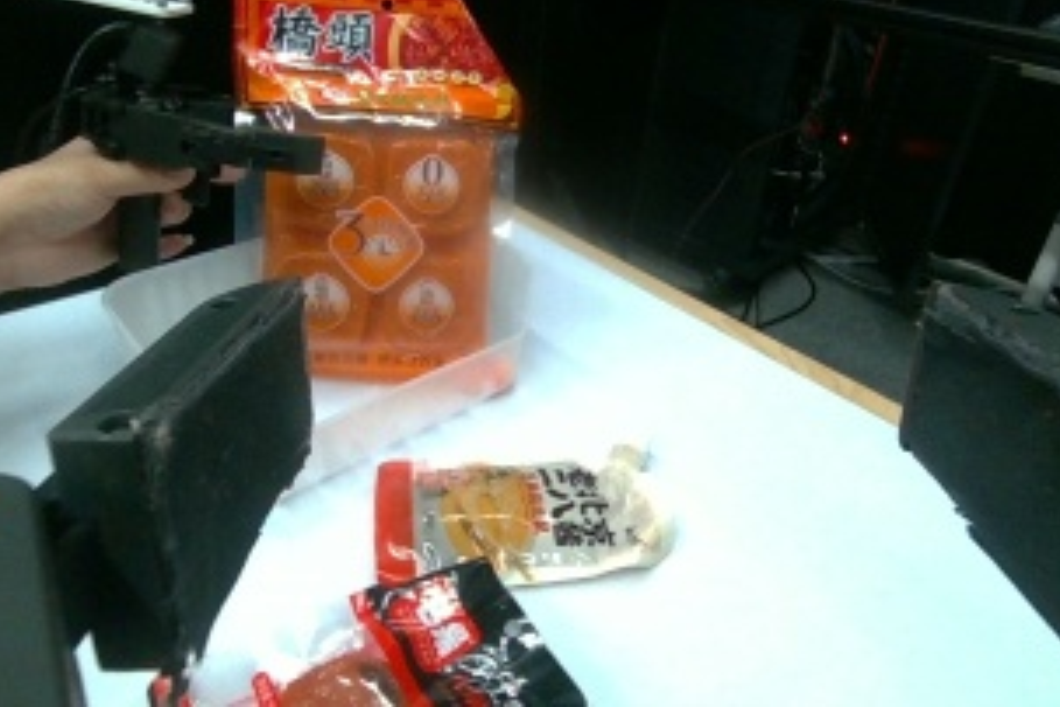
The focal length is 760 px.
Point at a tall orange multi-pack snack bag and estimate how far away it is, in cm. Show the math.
Pixel: (365, 57)
Endpoints: (267, 176), (512, 176)
Apparent span = 512 − 267 = 245 px
True span ≈ 15.9 cm
Distance = focal length × true span ÷ apparent span = 760 × 15.9 ÷ 245 = 49.3 cm
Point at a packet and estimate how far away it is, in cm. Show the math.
Pixel: (564, 523)
Endpoints: (377, 528), (663, 510)
Apparent span = √((663 − 377)² + (528 − 510)²) = 287 px
True span ≈ 15.6 cm
Distance = focal length × true span ÷ apparent span = 760 × 15.6 ÷ 287 = 41.3 cm
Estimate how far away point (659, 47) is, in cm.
161.1
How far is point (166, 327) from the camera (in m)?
0.47
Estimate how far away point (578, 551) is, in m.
0.40
